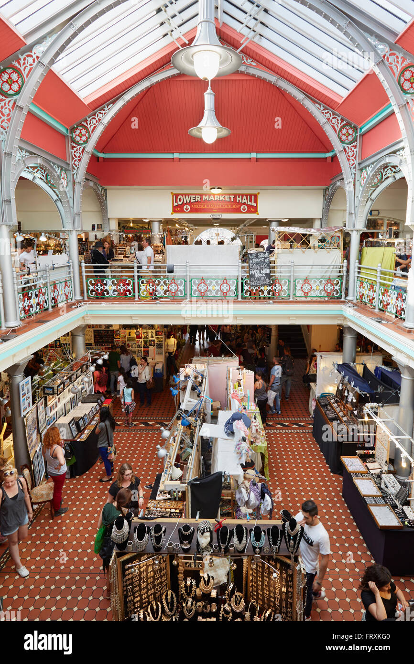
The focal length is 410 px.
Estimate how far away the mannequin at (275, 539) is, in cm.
447.3
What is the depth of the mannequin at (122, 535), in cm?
450.4
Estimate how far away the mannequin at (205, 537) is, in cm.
454.7
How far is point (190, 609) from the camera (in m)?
4.43
